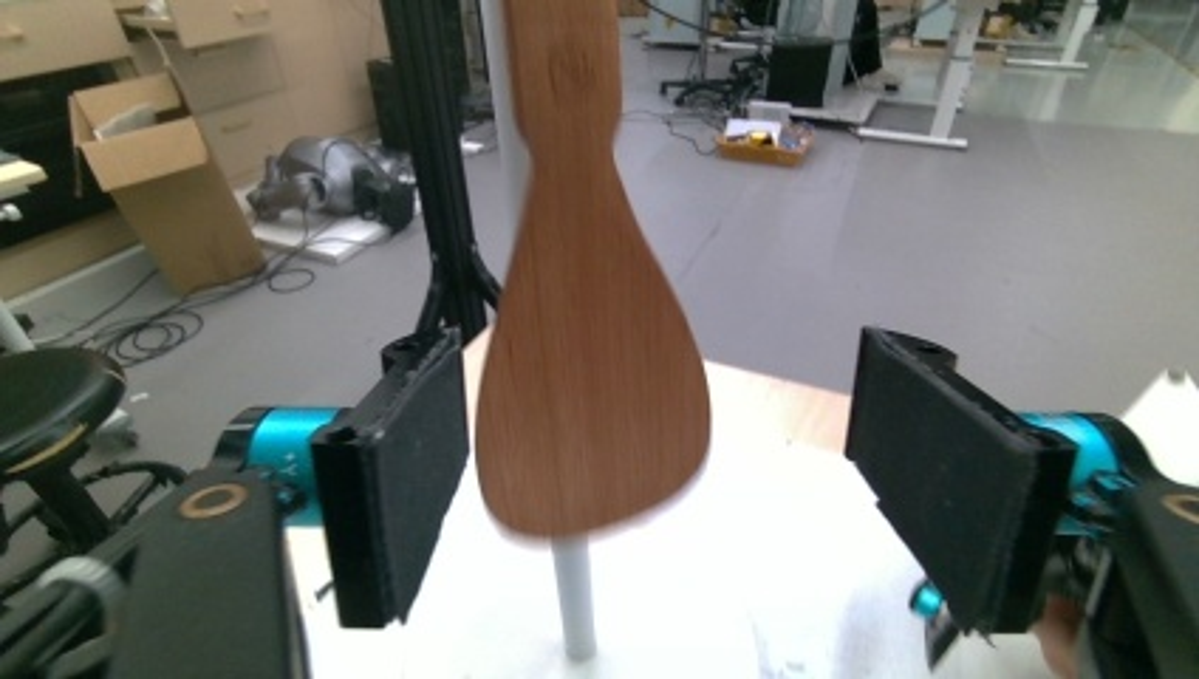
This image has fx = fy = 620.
Suppose the brown cardboard box at <151, 162> and a cup placed at the exact middle of the image trade positions. Which way does the brown cardboard box at <151, 162> travel, left or right? Answer: Right.
Which side edge of the image is the brown cardboard box at <151, 162> close to, right or left? Answer: Left.
